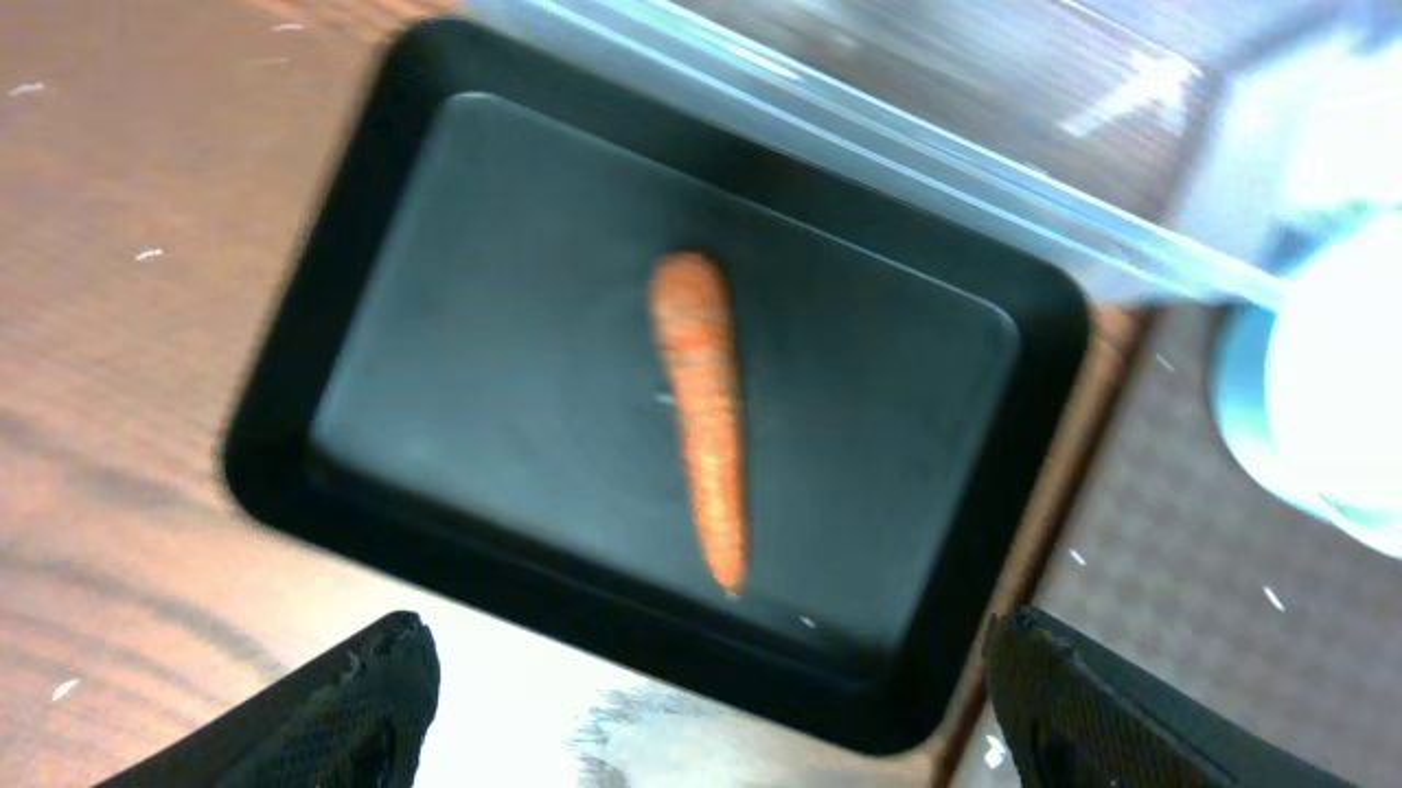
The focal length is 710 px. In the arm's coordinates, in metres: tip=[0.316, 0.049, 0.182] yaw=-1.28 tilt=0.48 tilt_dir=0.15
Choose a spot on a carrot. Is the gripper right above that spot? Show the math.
Carrot: pixel (693, 327)
Spot straight below the gripper: (669, 487)
Error right in the image ≈ 0.008 m
Error up in the image ≈ 0.060 m
Image right, in the arm's axes = (cos(yaw), sin(yaw)) = (cos(-1.28), sin(-1.28)) = (0.287, -0.958)
Image up, in the arm's axes = (-sin(yaw), cos(yaw)) = (0.958, 0.287)
Move = error right · image right + error up · image up = 0.008 · (0.287, -0.958) + 0.060 · (0.958, 0.287) = (0.060, 0.010) m
Goal = tip + move = (0.316, 0.049) + (0.060, 0.010) = (0.376, 0.059) m
Distance to move = √(0.060² + 0.010²) = 0.061 m
Lined up (within 0.02 m)? 0.061 ≥ 0.02, so no
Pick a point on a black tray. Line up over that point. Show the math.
Black tray: pixel (454, 430)
Spot straight below the gripper: (669, 487)
Error right in the image ≈ -0.084 m
Error up in the image ≈ 0.022 m
Image right, in the arm's axes = (cos(yaw), sin(yaw)) = (cos(-1.28), sin(-1.28)) = (0.287, -0.958)
Image up, in the arm's axes = (-sin(yaw), cos(yaw)) = (0.958, 0.287)
Move = error right · image right + error up · image up = -0.084 · (0.287, -0.958) + 0.022 · (0.958, 0.287) = (-0.003, 0.087) m
Goal = tip + move = (0.316, 0.049) + (-0.003, 0.087) = (0.313, 0.136) m
Distance to move = √((-0.003)² + 0.087²) = 0.087 m
Lined up already (within 0.02 m)? 0.087 ≥ 0.02, so no
